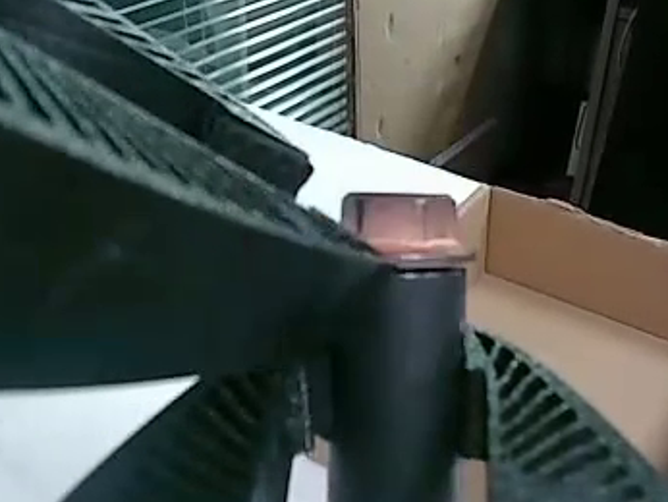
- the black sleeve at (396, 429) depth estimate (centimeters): 12
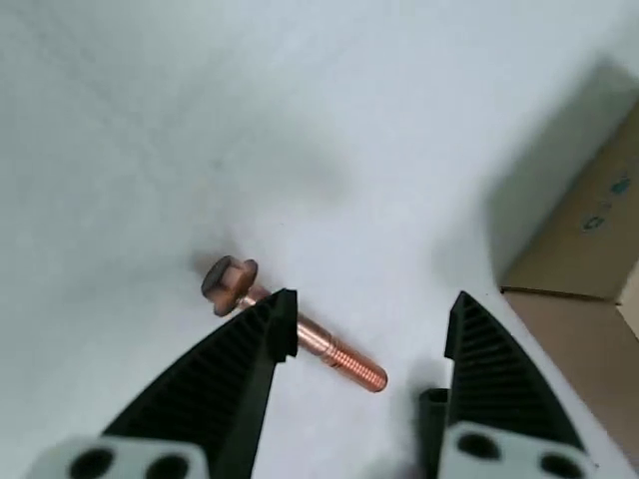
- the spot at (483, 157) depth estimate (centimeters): 19
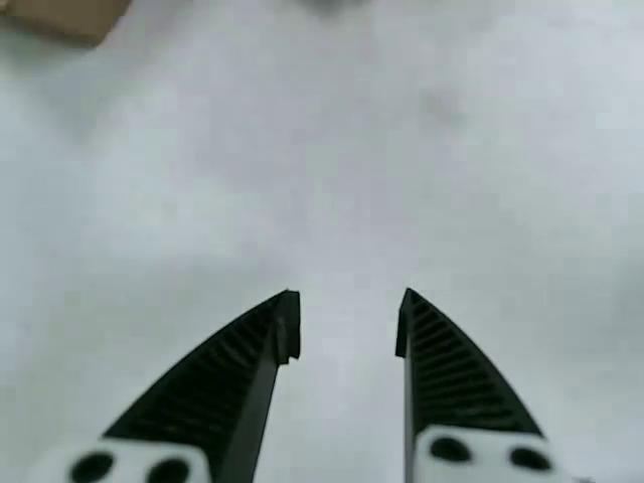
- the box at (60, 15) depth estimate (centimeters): 15
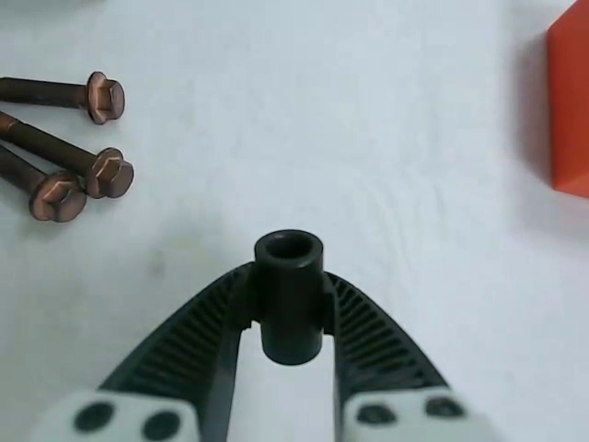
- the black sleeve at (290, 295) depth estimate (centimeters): 12
